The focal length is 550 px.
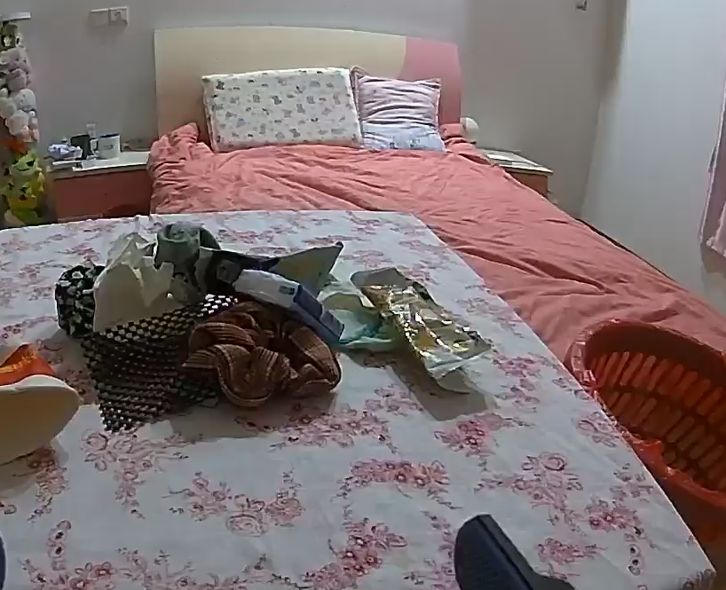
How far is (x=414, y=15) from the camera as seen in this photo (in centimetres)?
248.9

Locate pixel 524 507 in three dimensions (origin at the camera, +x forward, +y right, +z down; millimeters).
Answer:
(283, 96, 114)

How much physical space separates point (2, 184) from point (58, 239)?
6.291ft

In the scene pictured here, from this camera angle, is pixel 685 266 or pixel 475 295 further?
pixel 685 266

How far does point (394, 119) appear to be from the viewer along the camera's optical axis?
96.13 inches

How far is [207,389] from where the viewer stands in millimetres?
330

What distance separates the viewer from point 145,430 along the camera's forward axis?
0.295 metres

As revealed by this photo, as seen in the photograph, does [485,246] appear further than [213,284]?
Yes

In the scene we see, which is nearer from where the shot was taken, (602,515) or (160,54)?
(602,515)

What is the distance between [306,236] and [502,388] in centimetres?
30.9

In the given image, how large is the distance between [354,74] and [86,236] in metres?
2.099

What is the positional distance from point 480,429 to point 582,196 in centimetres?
333.7

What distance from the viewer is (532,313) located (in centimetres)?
107.6

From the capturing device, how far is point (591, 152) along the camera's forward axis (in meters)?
3.179

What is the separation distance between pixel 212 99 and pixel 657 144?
237.0 centimetres

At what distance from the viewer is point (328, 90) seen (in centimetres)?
231.1

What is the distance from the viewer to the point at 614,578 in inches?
9.51

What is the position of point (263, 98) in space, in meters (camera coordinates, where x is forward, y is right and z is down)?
(2.196, -0.384, -0.842)

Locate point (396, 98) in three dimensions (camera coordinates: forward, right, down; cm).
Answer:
(246.8, 19.1, -92.7)

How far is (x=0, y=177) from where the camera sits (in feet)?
6.471

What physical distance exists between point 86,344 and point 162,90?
2131 mm

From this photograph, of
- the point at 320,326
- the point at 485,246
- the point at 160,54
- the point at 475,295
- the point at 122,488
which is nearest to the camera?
the point at 122,488

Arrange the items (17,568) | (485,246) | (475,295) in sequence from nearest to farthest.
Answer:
1. (17,568)
2. (475,295)
3. (485,246)
